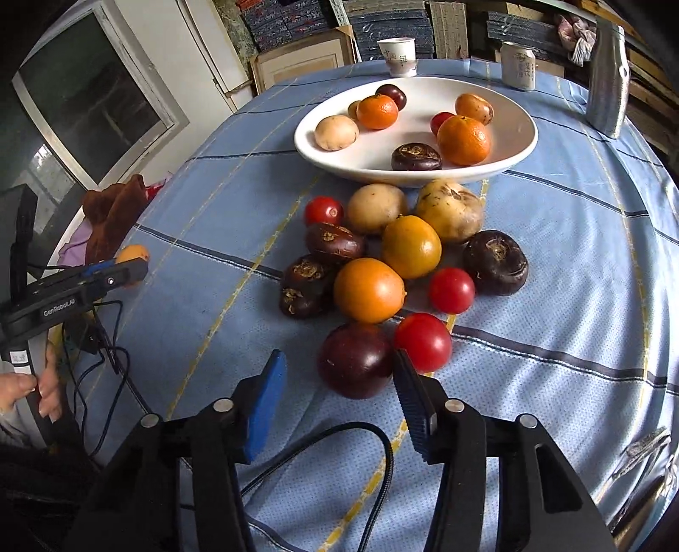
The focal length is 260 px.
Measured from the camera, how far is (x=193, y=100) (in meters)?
0.947

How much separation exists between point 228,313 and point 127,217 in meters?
0.658

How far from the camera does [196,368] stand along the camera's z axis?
0.177 meters

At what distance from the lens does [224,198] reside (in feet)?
0.935

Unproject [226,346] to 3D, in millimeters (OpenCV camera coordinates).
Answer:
(-86, 43, 179)

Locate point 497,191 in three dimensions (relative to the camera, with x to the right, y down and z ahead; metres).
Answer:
(0.130, -0.082, 0.180)

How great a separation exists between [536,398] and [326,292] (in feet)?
0.458

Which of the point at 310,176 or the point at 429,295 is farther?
the point at 310,176

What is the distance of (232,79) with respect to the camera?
3.474ft

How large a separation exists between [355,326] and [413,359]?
0.033m

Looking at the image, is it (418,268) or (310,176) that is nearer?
(418,268)

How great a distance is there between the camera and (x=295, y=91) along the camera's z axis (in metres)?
0.466

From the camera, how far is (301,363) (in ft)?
0.514

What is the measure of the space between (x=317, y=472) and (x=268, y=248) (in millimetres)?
175

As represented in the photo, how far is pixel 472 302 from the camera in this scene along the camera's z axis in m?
0.145

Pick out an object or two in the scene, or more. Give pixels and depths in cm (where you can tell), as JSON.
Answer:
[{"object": "metal bottle", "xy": [607, 85]}, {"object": "can", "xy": [518, 64]}, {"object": "white bowl", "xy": [524, 140], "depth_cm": 16.1}, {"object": "paper cup", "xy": [398, 51]}, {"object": "dark purple plum", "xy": [355, 360], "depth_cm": 11.6}, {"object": "black cable", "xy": [388, 460]}]

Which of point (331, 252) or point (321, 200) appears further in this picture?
point (321, 200)

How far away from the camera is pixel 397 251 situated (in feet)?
0.472
